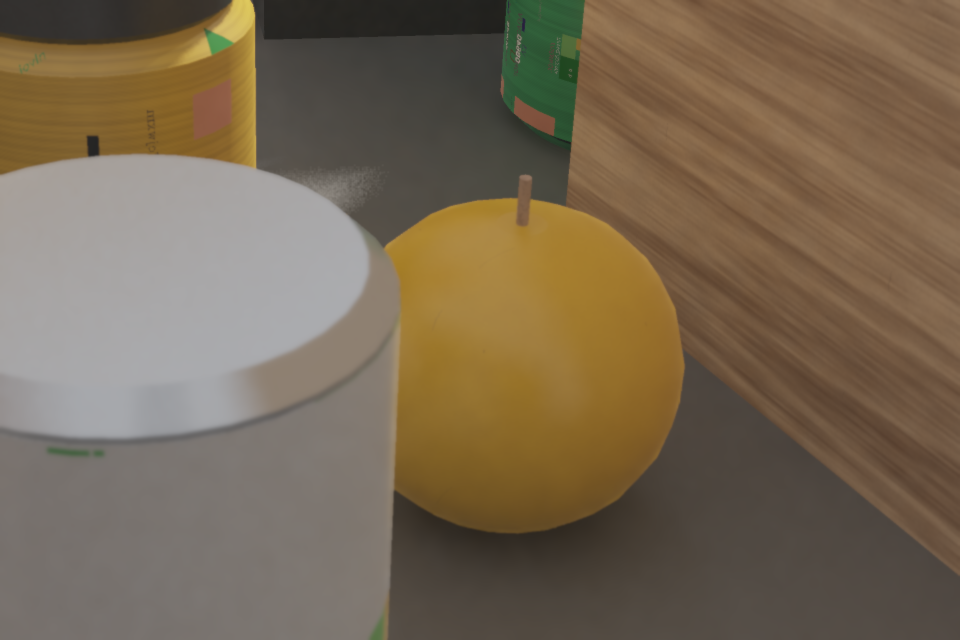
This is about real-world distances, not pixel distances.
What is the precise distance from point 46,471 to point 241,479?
0.021 meters

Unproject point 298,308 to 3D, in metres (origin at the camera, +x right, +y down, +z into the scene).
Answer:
(-0.021, -0.001, 0.208)

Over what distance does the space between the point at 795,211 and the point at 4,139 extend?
171 mm

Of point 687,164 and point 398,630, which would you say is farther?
point 687,164

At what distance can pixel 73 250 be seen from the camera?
0.216 metres

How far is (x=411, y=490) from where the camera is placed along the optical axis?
352mm

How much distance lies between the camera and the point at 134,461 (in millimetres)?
192

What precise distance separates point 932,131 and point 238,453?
19.8cm

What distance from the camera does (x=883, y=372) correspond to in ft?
1.232

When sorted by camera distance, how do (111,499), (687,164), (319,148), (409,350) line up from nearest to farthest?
(111,499) < (409,350) < (687,164) < (319,148)

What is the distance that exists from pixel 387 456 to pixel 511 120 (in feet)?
1.118

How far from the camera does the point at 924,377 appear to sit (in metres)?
0.365

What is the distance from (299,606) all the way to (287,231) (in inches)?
1.86

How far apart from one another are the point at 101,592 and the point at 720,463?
8.69 inches

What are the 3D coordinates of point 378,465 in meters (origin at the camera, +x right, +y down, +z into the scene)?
(-0.013, 0.018, 0.219)

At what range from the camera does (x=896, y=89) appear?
353 millimetres

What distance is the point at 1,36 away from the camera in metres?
0.361

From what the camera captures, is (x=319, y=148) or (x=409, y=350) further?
(x=319, y=148)

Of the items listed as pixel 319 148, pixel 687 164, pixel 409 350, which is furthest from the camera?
pixel 319 148

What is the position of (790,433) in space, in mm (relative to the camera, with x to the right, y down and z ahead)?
(72, 26, 409)

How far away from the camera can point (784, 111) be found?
1.265ft

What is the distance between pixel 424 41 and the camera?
0.605m
